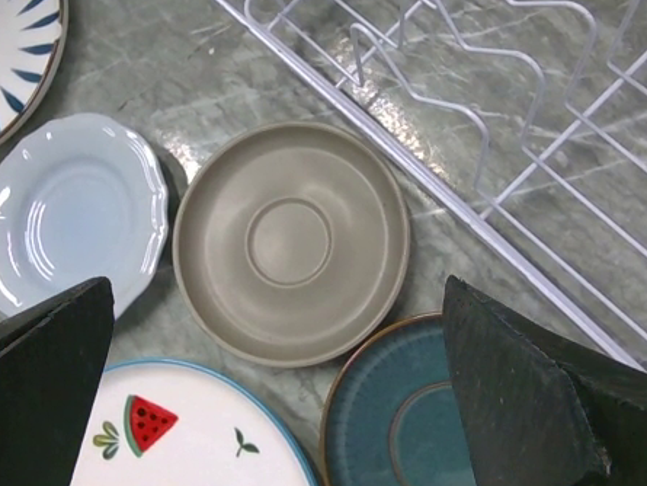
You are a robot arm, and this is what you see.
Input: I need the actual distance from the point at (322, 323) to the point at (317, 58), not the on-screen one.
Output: ~16.5 centimeters.
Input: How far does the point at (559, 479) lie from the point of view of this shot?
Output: ~8.4 centimeters.
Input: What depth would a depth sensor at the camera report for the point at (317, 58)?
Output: ~35.8 centimeters.
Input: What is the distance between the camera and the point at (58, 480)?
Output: ~11.6 centimeters.
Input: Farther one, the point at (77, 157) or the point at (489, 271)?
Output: The point at (77, 157).
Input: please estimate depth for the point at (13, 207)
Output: ~38.5 centimeters.
